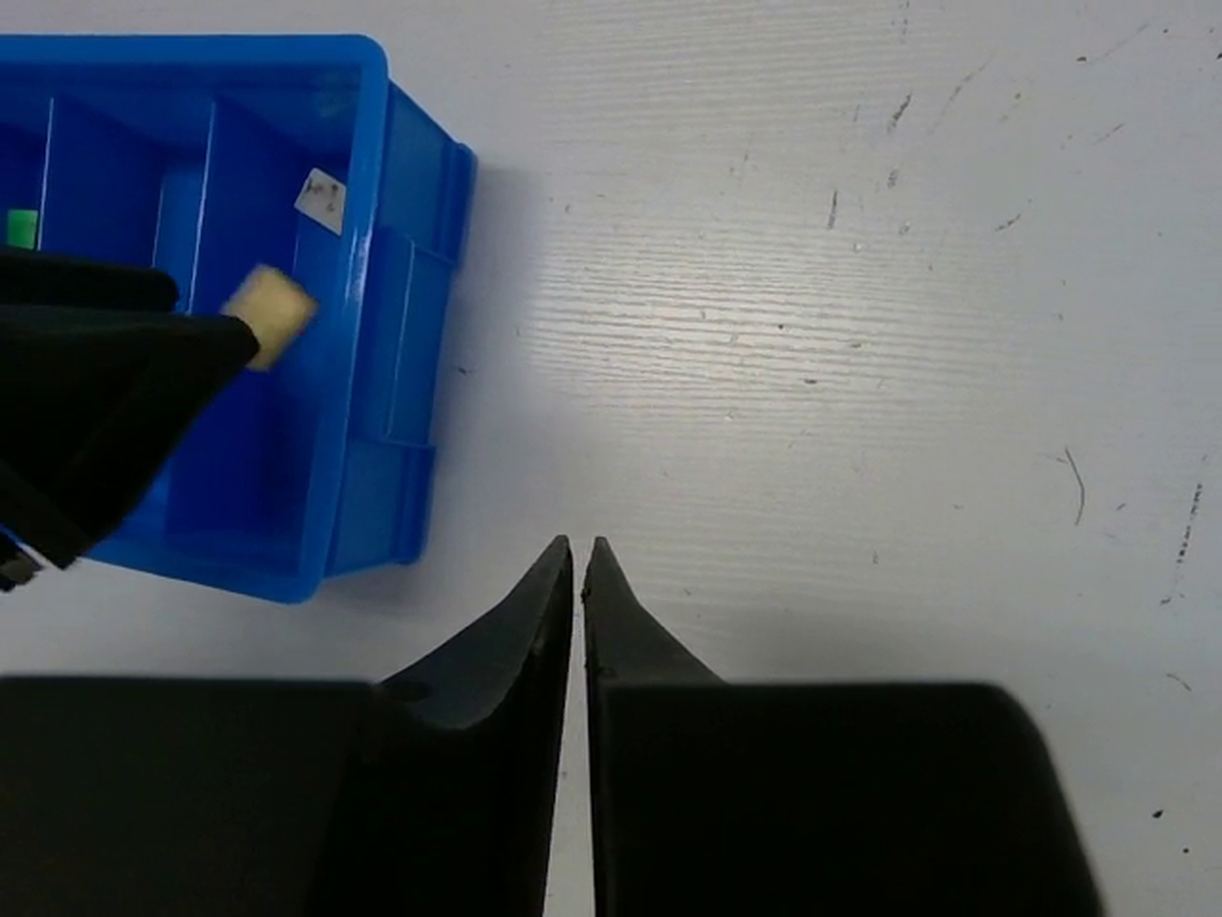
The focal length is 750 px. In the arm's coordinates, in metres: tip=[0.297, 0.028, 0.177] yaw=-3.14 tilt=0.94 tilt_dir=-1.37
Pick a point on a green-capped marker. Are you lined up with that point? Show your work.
Green-capped marker: at (23, 220)
Where the gripper would land if lowered straight down: (699, 522)
Gap right in the image ≈ -0.341 m
Gap up in the image ≈ 0.145 m
Image right, in the arm's axes = (cos(yaw), sin(yaw)) = (cos(-3.14), sin(-3.14)) = (-1.000, -0.002)
Image up, in the arm's axes = (-sin(yaw), cos(yaw)) = (0.002, -1.000)
Move = gap right · image right + gap up · image up = -0.341 · (-1.000, -0.002) + 0.145 · (0.002, -1.000) = (0.341, -0.144) m
Goal = tip + move = (0.297, 0.028) + (0.341, -0.144) = (0.638, -0.116) m
Length of the move = √(0.341² + (-0.144)²) = 0.370 m
Lined up (within 0.02 m)? 0.370 ≥ 0.02, so no
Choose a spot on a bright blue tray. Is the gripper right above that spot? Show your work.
Bright blue tray: at (159, 151)
Where the gripper would land if lowered straight down: (699, 522)
Gap right in the image ≈ -0.266 m
Gap up in the image ≈ 0.175 m
Image right, in the arm's axes = (cos(yaw), sin(yaw)) = (cos(-3.14), sin(-3.14)) = (-1.000, -0.002)
Image up, in the arm's axes = (-sin(yaw), cos(yaw)) = (0.002, -1.000)
Move = gap right · image right + gap up · image up = -0.266 · (-1.000, -0.002) + 0.175 · (0.002, -1.000) = (0.266, -0.174) m
Goal = tip + move = (0.297, 0.028) + (0.266, -0.174) = (0.563, -0.146) m
Length of the move = √(0.266² + (-0.174)²) = 0.318 m
Lined up (within 0.02 m)? 0.318 ≥ 0.02, so no
